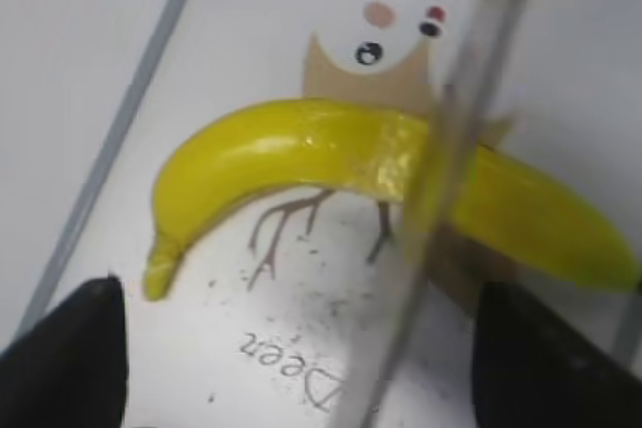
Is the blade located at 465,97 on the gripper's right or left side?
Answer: right
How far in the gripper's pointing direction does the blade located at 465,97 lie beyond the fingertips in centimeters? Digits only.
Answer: 19.1
